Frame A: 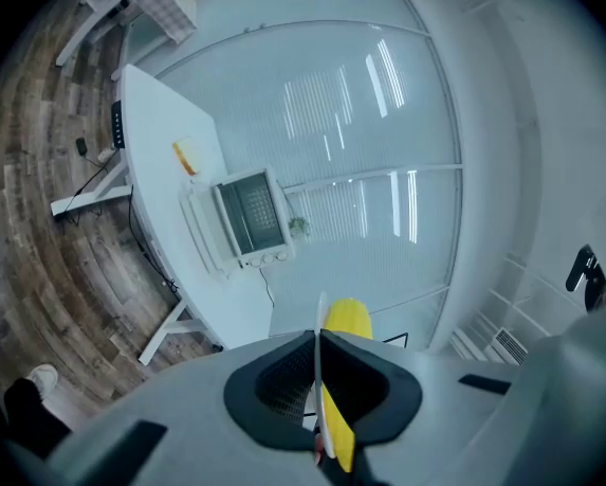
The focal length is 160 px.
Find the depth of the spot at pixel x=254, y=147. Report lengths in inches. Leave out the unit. 31.8
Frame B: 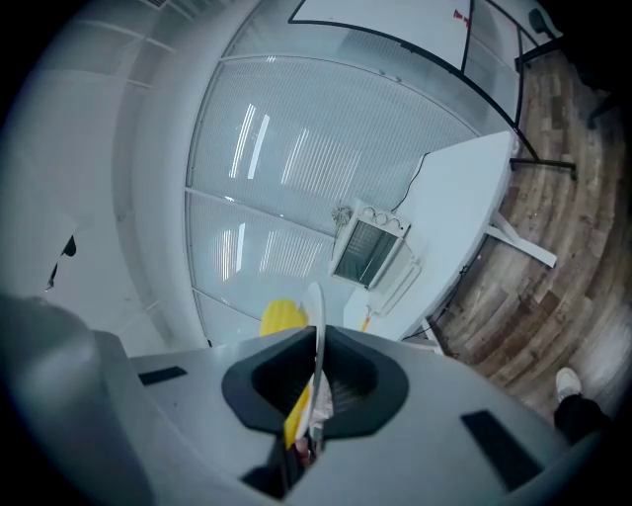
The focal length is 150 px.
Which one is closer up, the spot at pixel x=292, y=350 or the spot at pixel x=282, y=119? spot at pixel x=292, y=350
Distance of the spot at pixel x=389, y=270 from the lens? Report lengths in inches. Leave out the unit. 27.0
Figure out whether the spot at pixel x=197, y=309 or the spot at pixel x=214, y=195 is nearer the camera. spot at pixel x=214, y=195
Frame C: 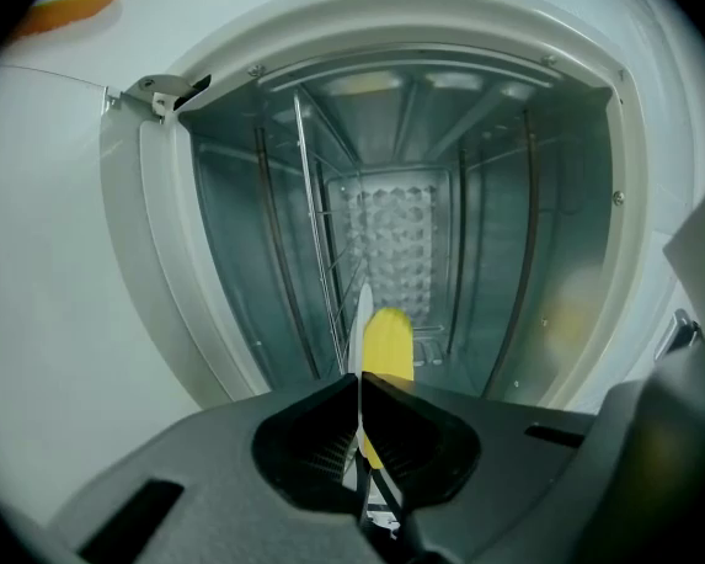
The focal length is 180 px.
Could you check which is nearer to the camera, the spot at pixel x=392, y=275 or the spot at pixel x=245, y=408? spot at pixel x=245, y=408
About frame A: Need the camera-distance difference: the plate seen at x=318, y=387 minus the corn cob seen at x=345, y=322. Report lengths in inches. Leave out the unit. -1.7
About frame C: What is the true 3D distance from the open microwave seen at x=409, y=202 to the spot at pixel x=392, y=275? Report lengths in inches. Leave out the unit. 5.0
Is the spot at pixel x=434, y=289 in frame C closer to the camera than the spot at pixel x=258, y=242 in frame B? Yes.
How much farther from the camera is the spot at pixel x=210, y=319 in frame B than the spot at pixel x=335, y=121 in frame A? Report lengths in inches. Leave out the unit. 36.3
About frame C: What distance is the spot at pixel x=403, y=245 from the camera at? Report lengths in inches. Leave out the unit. 12.0
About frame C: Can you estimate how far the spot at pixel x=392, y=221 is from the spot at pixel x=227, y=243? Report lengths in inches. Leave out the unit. 9.9
